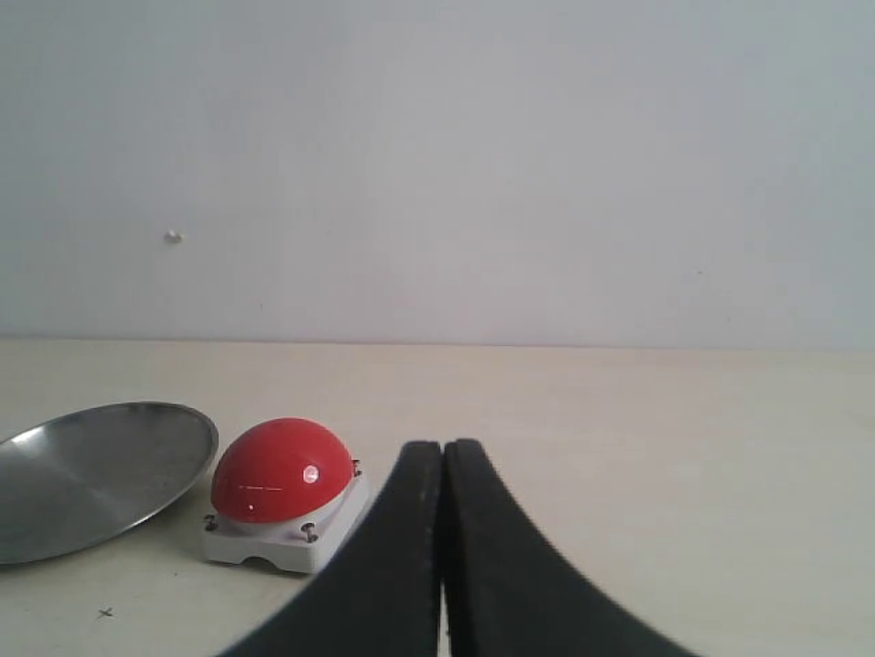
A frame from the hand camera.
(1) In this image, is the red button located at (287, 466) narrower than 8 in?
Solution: Yep
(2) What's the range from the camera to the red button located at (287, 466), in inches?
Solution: 16.7
